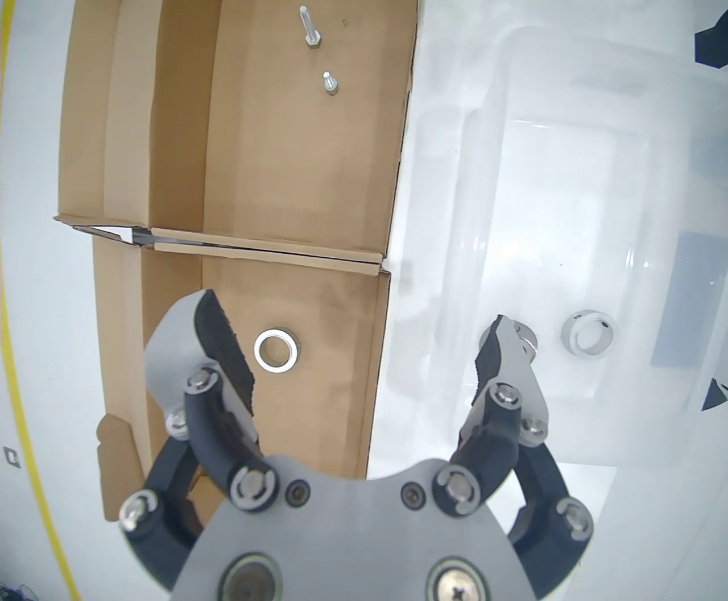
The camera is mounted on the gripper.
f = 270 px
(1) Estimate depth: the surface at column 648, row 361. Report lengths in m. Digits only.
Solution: 0.267
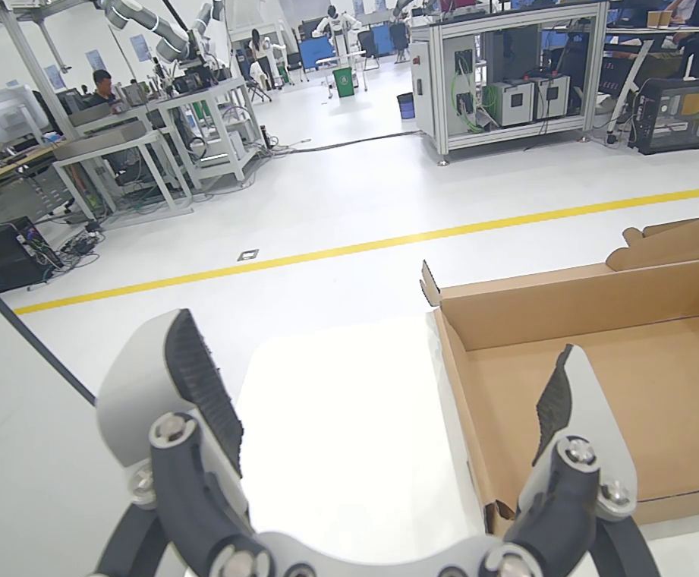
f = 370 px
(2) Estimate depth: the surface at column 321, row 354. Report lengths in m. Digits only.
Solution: 0.455
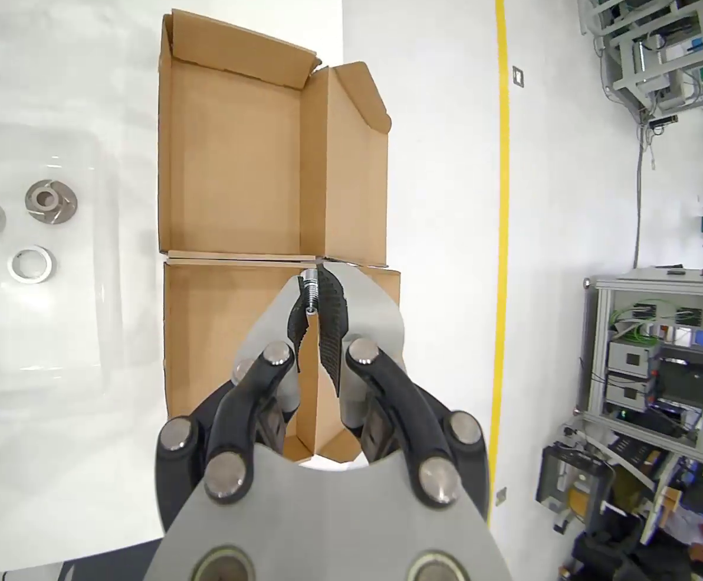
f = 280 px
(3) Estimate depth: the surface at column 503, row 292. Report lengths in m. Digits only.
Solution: 1.907
